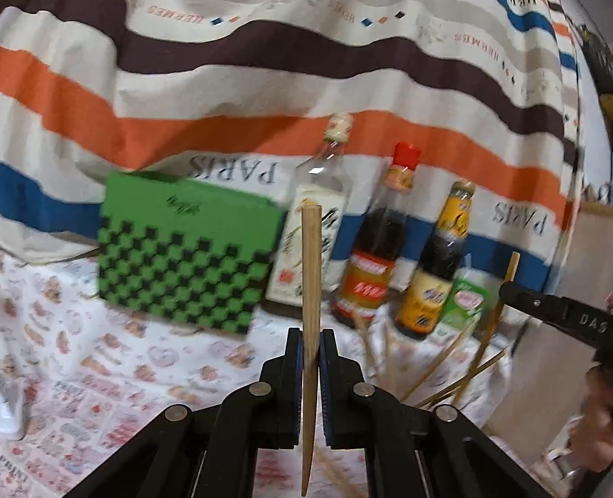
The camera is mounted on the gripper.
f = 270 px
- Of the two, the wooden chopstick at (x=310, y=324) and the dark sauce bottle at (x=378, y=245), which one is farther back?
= dark sauce bottle
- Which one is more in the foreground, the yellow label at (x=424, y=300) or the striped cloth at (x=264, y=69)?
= striped cloth
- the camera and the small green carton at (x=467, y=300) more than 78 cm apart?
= No.
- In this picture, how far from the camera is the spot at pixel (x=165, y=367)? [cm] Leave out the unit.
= 27.4
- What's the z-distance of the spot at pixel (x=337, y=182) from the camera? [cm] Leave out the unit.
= 29.8
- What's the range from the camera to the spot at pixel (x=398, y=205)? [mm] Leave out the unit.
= 331
